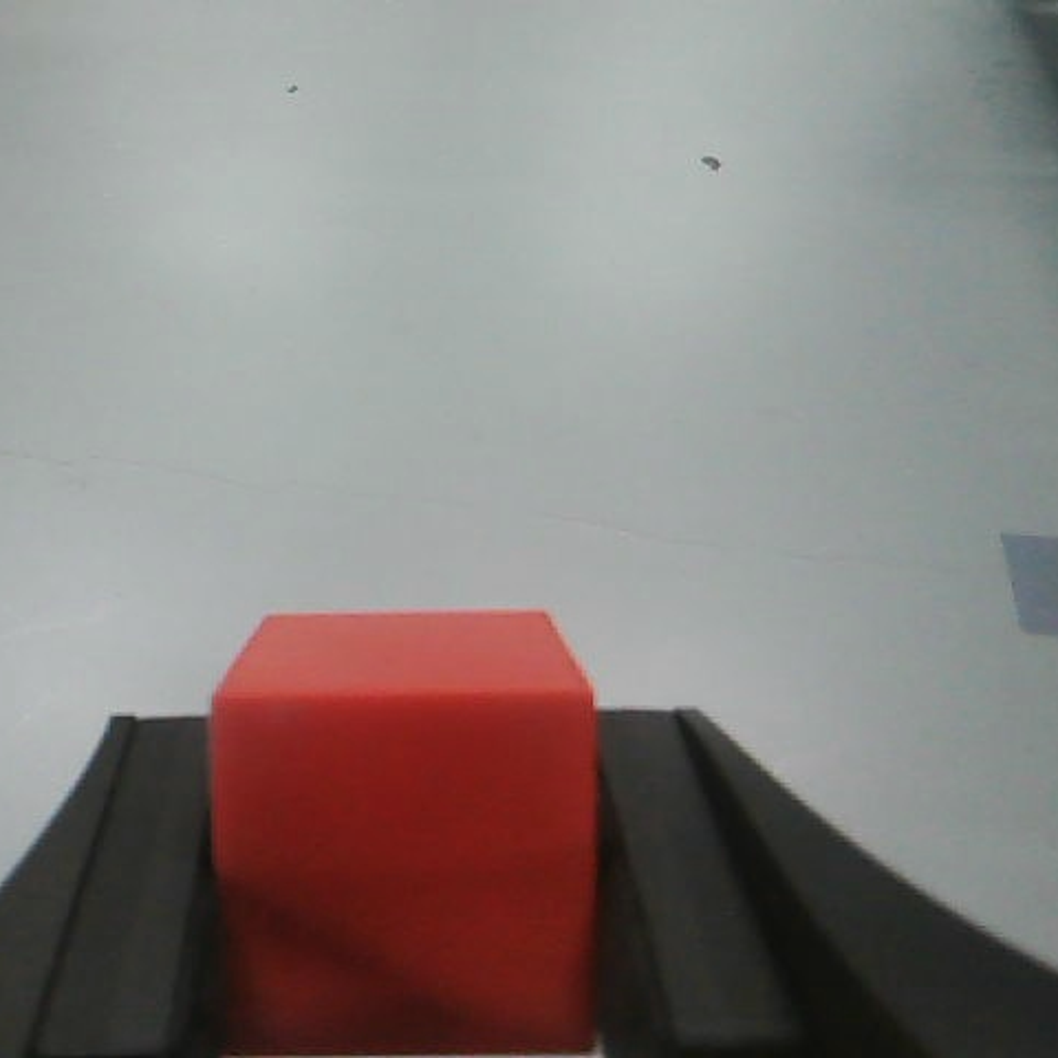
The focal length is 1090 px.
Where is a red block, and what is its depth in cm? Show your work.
Location: (404, 834)
Endpoints: (214, 832), (596, 832)
Size in pixels = 596 - 214 = 382 px
True size: about 3.1 cm
Distance from the camera = focal length * true size / size in pixels = 1090 * 3.1 / 382 = 8.8 cm
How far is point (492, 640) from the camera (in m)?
0.098
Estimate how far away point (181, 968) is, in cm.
7.5
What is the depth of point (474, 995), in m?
0.091
